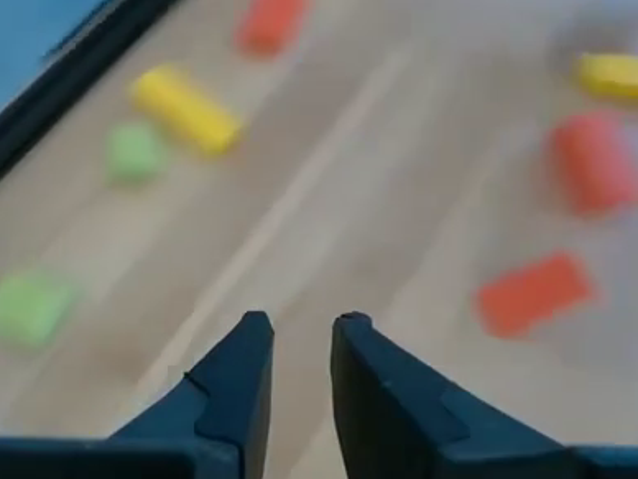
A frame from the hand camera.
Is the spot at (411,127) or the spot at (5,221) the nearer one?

The spot at (5,221) is the nearer one.

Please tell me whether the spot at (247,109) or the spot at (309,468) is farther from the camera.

The spot at (247,109) sits farther back.

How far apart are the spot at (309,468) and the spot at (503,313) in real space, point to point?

14.5 cm

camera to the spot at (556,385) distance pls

Around 32.4 cm.

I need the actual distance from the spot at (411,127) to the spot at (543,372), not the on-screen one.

Around 17.5 cm, point to point.

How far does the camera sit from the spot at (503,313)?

Maybe 32.8 cm.

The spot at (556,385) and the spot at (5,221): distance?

Roughly 33.7 cm.

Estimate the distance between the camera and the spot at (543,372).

Somewhere near 32.6 cm.

